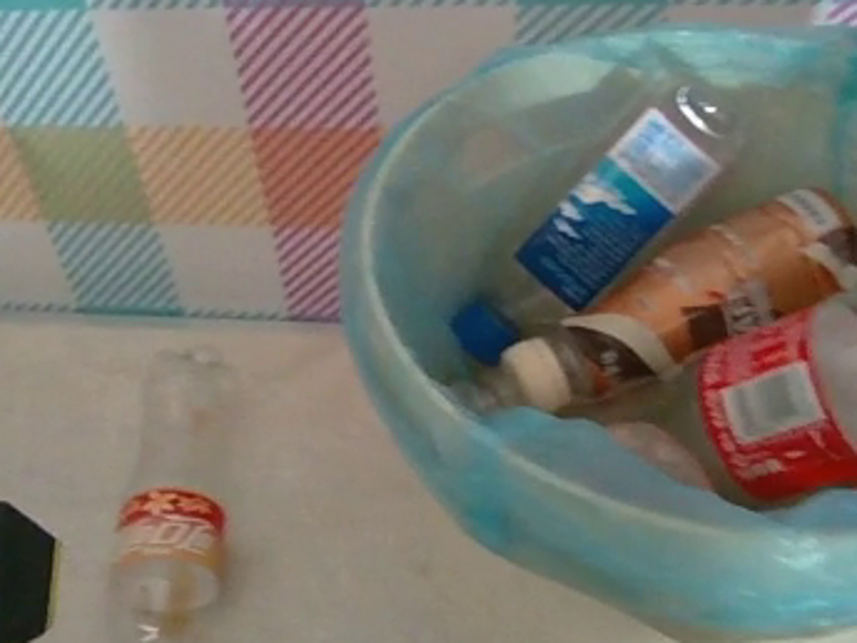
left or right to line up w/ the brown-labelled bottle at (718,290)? right
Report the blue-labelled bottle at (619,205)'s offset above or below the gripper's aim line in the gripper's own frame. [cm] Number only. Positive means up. -10.7
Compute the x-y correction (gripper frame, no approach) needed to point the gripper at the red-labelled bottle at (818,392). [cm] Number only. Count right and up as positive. 13.4, -11.8
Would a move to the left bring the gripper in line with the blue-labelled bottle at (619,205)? nope
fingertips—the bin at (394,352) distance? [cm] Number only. 22.4
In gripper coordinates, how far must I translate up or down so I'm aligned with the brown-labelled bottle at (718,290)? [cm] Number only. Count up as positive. -13.4
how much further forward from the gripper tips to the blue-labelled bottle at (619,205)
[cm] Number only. 32.1
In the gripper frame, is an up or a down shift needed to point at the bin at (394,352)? down
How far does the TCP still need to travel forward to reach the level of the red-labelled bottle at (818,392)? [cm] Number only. 19.9
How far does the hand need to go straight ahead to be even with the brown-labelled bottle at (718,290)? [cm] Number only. 29.4
